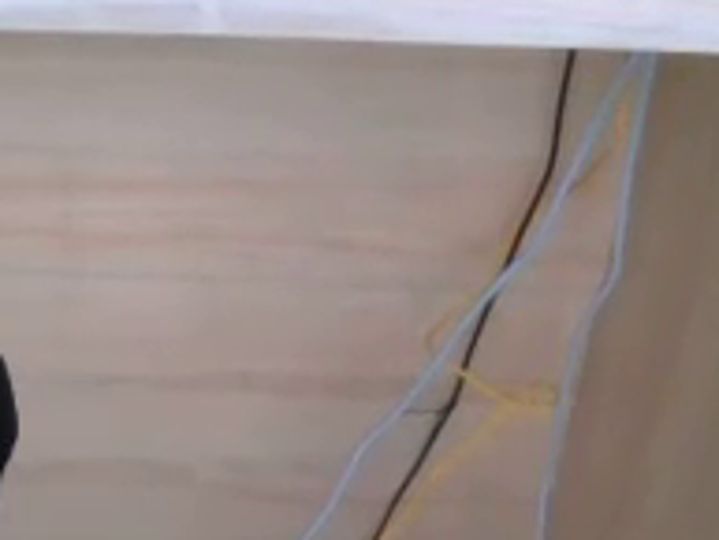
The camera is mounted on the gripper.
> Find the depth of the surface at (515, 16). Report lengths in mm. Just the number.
287
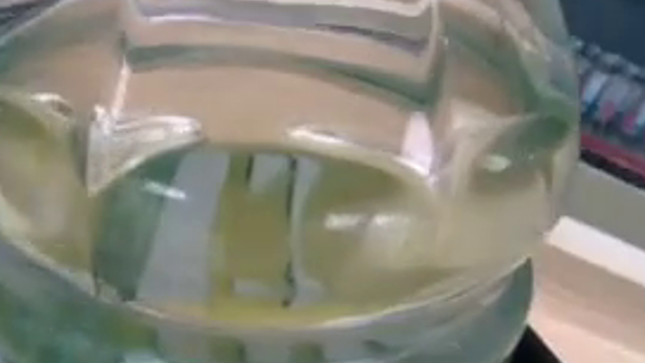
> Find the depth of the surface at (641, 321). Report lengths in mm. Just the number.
589
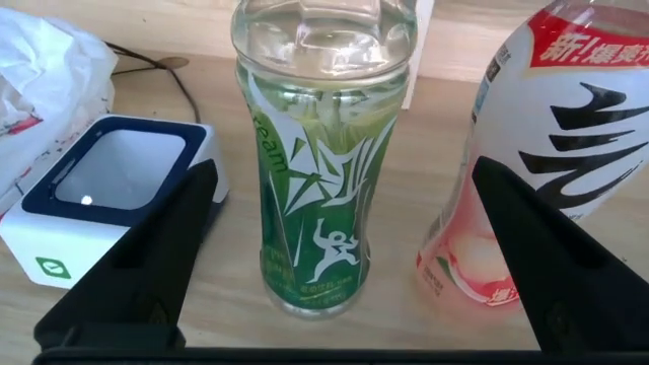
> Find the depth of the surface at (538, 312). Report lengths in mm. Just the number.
85
